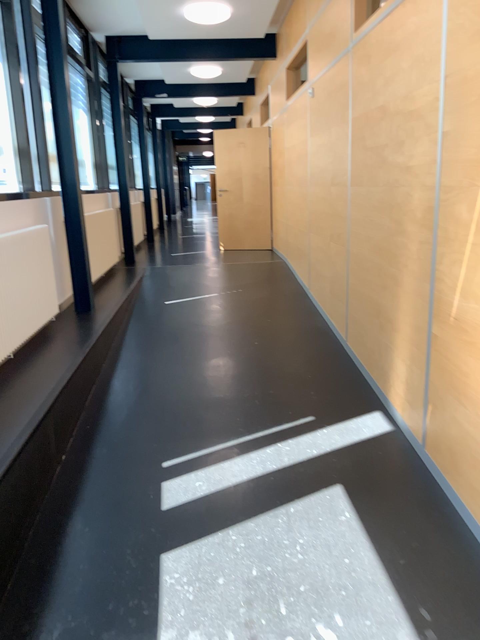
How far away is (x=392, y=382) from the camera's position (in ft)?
10.9

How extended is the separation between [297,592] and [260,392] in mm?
1769

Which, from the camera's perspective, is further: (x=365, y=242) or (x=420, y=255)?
(x=365, y=242)

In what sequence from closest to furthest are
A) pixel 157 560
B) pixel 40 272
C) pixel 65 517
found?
pixel 157 560 < pixel 65 517 < pixel 40 272

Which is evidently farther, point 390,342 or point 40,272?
point 40,272

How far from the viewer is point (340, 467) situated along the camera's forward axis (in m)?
2.92

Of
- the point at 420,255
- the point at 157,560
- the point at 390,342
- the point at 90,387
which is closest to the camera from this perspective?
the point at 157,560

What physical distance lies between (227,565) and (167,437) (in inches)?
43.5

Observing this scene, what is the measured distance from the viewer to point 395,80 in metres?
3.07

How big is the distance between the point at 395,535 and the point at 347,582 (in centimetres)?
37

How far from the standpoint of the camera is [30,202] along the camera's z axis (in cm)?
431

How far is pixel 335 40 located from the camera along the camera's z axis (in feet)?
14.3

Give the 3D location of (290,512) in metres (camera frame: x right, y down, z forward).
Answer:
(0.25, 0.97, 2.58)

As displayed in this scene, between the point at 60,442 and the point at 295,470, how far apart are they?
51.9 inches

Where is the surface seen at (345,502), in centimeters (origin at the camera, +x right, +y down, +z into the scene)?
(52, 94, 263)

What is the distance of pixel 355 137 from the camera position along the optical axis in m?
3.90

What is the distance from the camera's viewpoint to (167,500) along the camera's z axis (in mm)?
2695

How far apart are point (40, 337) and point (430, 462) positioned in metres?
2.83

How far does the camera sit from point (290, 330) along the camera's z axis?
4.99 metres

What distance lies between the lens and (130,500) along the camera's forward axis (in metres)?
2.70

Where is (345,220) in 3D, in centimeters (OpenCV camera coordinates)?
(86, -75, 430)

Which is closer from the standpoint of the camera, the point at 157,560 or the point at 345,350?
the point at 157,560

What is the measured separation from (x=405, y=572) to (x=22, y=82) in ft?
14.6
